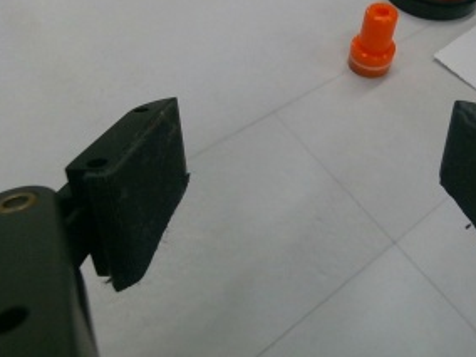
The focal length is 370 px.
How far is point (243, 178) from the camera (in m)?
0.175
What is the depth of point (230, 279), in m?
0.149
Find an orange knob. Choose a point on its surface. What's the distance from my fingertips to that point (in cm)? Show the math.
Where the fingertips would meet: at (306, 140), depth ≈ 10.8 cm
Orange knob: at (372, 49), depth ≈ 20.4 cm
Ahead = object depth - fingertip depth = 20.4 - 10.8 = 9.6 cm
Right of the fingertips ≈ 4.2 cm
Down from the fingertips ≈ -5.5 cm
Distance = sqrt(ahead^2 + right^2 + down^2) = sqrt(9.6^2 + 4.2^2 + (-5.5)^2) = 11.8 cm
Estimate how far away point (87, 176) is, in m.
0.070
